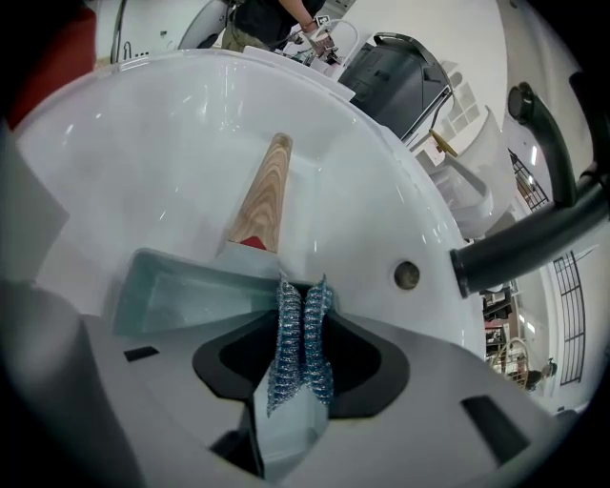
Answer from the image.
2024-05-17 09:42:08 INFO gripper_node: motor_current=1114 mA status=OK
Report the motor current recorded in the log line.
The motor current recorded is 1114 mA.
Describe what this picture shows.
A gripper with blue, glittery ridged fingers reaches into a white basin holding a pale green container and an object with a wooden handle, while a person works in the background.
Need the farther of point (390, 172) and point (328, 372) from the camera.
point (390, 172)
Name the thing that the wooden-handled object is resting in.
A white sink or basin.
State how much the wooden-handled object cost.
Its price can't be told from the photo.
farther from camera: point (228, 123) than the handle at pixel (262, 195)?
Yes.
quick check: point (309, 255) or point (401, 200) closer to cam?
point (401, 200)
